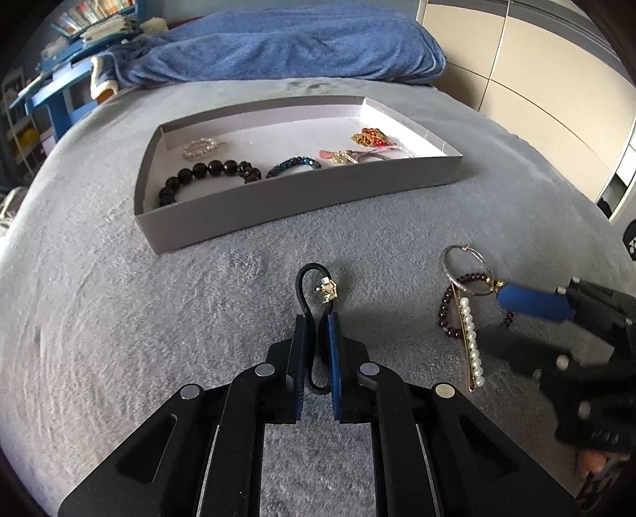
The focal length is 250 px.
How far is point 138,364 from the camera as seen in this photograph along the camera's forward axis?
3.71 inches

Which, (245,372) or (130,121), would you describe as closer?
(245,372)

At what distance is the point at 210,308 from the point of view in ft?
0.397

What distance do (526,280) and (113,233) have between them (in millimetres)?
348

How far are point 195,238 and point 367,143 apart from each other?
213 mm

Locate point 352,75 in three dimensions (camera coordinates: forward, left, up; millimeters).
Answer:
(673, -121, 661)

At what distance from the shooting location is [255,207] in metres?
0.147

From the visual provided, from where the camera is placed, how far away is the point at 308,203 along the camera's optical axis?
166 millimetres

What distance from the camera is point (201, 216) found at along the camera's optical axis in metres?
0.133

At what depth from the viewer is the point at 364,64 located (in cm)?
64.6

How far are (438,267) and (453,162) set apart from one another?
124 millimetres

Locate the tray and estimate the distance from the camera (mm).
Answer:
(301,198), 159 mm

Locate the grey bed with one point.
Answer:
(119, 318)

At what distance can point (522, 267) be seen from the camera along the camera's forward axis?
0.163 meters

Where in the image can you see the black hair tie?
(313, 284)

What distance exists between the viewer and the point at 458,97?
1.127 meters

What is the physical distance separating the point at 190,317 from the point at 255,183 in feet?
0.273

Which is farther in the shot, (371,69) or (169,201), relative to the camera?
(371,69)

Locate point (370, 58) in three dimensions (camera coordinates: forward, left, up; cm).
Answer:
(63.2, -18.6, 72.8)

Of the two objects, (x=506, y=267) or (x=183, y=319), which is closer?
(x=183, y=319)
